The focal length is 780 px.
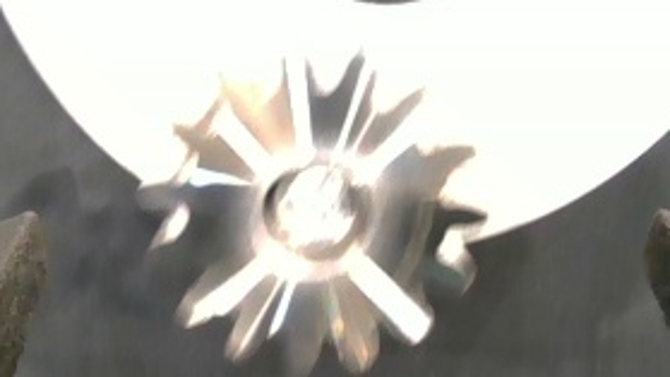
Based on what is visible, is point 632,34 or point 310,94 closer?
point 310,94

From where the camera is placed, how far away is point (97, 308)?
157mm

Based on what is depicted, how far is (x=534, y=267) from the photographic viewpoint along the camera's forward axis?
15.9 centimetres

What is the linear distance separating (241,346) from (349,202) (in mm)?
25

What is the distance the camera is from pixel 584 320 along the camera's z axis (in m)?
0.163

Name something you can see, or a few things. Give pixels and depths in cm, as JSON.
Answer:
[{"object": "larger gear", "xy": [318, 219], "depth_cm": 11.1}, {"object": "white disc", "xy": [94, 8], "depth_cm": 13.2}]

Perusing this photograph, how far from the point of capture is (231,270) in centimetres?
10.5

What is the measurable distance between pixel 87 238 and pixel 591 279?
0.334 ft

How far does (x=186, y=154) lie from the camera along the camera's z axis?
112 millimetres

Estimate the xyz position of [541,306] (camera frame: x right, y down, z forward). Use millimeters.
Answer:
(42, 25, 162)

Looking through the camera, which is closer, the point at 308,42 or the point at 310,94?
the point at 310,94

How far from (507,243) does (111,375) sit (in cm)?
8.7

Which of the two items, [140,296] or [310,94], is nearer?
[310,94]

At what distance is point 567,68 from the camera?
14.0 cm

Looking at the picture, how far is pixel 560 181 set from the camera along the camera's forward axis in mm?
145

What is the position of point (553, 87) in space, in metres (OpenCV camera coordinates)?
(0.037, -0.017, 0.141)

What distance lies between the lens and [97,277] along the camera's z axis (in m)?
0.155
